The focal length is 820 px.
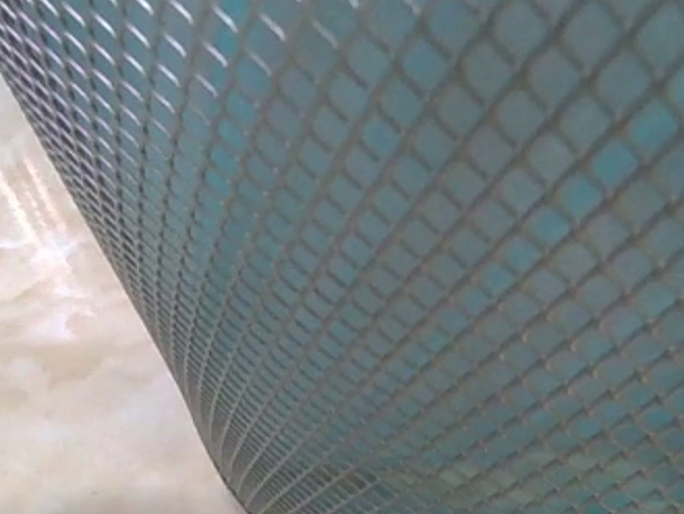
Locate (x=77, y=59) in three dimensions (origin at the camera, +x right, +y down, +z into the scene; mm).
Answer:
(-27, -20, 86)

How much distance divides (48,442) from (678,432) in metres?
0.17

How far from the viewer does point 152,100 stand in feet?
0.27

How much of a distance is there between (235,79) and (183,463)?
0.14m

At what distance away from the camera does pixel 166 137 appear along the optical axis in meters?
0.08

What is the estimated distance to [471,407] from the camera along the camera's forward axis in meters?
0.08

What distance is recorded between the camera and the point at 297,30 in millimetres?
67

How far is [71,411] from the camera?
212 mm

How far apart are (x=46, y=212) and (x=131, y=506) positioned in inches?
5.11

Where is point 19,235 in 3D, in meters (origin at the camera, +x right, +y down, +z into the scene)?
(-0.105, -0.007, 0.275)

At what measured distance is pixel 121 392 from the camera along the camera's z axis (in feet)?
0.70

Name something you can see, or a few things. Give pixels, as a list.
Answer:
- bin [571, 239]

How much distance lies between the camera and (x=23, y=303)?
0.25 meters

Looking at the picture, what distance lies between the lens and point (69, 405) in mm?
214

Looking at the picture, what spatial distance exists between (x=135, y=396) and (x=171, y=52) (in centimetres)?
15.2
